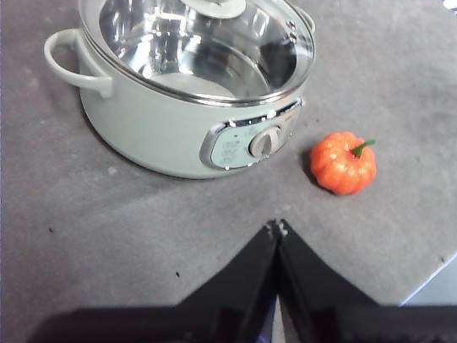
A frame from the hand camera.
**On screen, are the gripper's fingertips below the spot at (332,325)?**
no

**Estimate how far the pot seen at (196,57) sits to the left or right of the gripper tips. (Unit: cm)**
left by 10.4 centimeters

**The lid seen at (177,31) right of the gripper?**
no

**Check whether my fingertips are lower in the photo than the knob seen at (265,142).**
yes

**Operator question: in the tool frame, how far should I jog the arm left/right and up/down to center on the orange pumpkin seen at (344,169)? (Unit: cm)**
right by 8.2 centimeters and down by 10.6 centimeters

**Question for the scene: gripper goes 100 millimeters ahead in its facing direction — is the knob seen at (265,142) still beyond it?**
yes

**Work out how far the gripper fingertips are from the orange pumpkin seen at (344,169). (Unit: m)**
about 0.340 meters

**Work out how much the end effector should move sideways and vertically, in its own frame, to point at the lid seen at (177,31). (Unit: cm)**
left by 12.0 centimeters and up by 4.9 centimeters

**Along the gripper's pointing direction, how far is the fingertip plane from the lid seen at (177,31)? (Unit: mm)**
about 375 millimeters

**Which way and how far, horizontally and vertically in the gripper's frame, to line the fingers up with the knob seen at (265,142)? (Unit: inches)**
left by 0.5 inches and down by 2.3 inches

